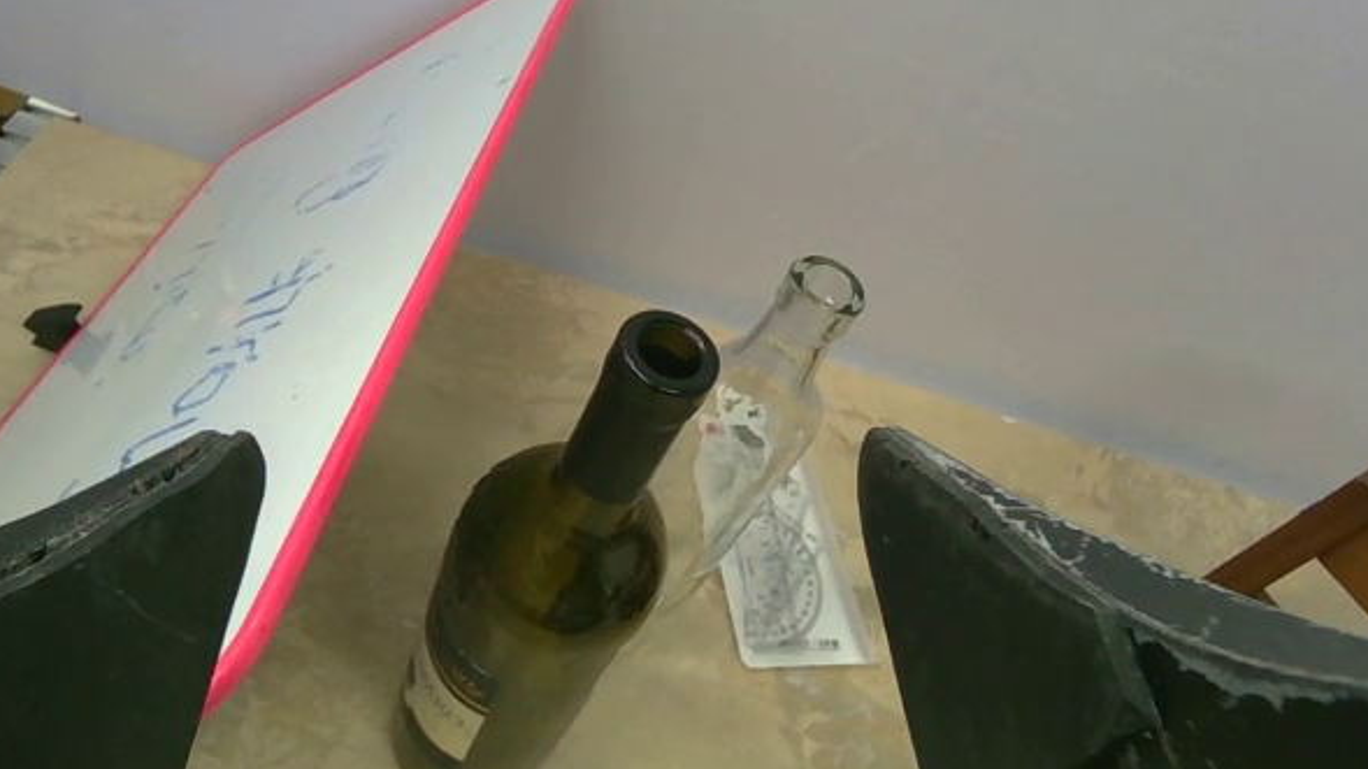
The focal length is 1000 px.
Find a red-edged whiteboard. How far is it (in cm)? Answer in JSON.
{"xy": [247, 333], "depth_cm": 36.3}
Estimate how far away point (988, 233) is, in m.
0.61
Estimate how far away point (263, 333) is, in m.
0.35
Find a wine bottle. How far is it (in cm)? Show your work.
Pixel: (553, 558)
Endpoints: (456, 520), (653, 595)
Apparent size = sqrt((653 - 456)^2 + (595 - 520)^2) = 211 px
Real size ≈ 7.1 cm
Depth = focal length * real size / apparent size = 1000 * 7.1 / 211 = 33.6 cm
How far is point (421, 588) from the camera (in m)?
0.51
